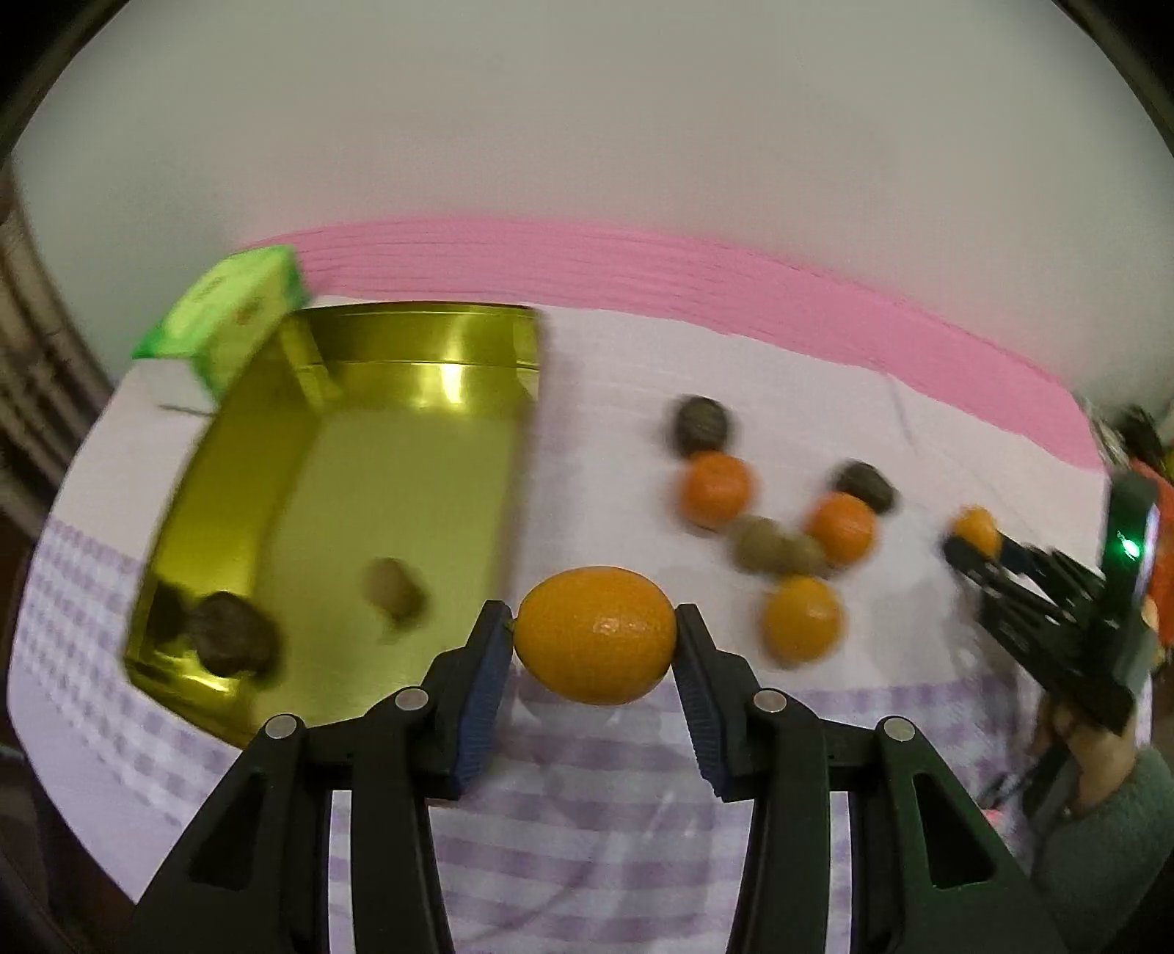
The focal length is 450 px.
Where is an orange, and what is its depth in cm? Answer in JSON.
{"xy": [593, 630], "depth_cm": 10.0}
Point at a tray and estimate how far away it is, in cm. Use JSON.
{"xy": [368, 435], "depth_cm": 23.6}
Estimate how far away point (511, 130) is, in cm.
29.9
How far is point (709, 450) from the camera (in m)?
0.235
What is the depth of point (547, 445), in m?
0.245
